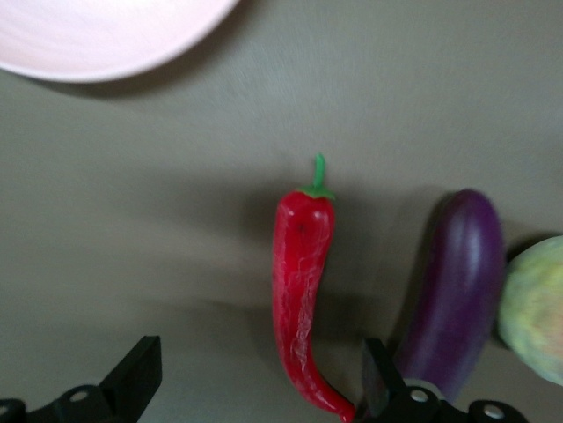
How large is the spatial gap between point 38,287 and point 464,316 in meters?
0.25

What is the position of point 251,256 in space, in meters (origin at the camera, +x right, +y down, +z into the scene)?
(-0.020, 0.025, 0.208)

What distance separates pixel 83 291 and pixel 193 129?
12.2 cm

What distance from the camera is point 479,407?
97mm

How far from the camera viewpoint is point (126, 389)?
4.64 inches

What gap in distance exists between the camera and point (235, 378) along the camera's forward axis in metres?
0.23

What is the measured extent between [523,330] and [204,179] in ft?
0.62

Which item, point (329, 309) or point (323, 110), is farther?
point (329, 309)

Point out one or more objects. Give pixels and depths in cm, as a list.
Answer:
- eggplant [457,291]: 17.9 cm
- peach [537,308]: 17.1 cm
- pink plate [97,35]: 17.0 cm
- chili [301,291]: 18.2 cm

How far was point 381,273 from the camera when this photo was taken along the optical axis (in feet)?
0.69

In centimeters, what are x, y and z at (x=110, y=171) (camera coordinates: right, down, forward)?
(-9.9, -2.5, 19.4)

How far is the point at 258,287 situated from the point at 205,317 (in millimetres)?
39

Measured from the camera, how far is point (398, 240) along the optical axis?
0.21 meters

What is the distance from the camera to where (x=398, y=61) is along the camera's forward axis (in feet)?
0.60

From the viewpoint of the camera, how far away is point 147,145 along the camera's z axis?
191 mm

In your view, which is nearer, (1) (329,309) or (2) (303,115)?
(2) (303,115)

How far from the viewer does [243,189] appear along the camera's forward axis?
198 mm
